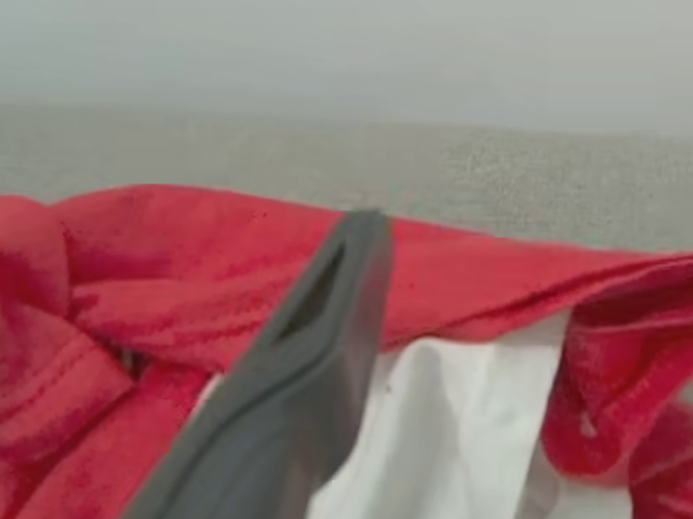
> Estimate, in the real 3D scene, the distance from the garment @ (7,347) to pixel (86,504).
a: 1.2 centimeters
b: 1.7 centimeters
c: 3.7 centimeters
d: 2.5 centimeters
c
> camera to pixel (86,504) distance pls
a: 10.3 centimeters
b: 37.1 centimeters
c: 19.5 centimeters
c
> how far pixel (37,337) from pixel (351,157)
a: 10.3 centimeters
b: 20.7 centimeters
b
